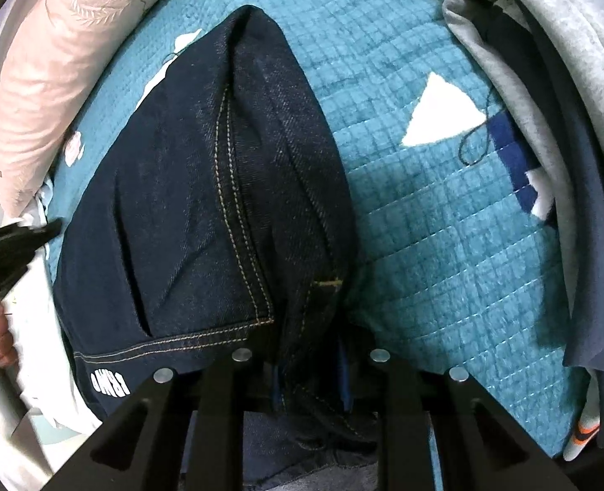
The teal quilt at (x=447, y=238) has a depth from the camera of 105 millimetres.
Between the surface at (x=335, y=396) and the dark denim garment at (x=192, y=221), the nearer to the camera turns out to be the surface at (x=335, y=396).
Measured from the camera, the closer of the surface at (x=332, y=116) and the surface at (x=120, y=279) is the surface at (x=332, y=116).
The direct distance between the dark denim garment at (x=192, y=221) and the teal quilt at (x=447, y=238) works out to 128 millimetres.
The estimated distance from the surface at (x=332, y=116) to the surface at (x=272, y=200) is 56 millimetres.
The straight-line distance between the surface at (x=120, y=279) and the surface at (x=486, y=105) is 266 millimetres.
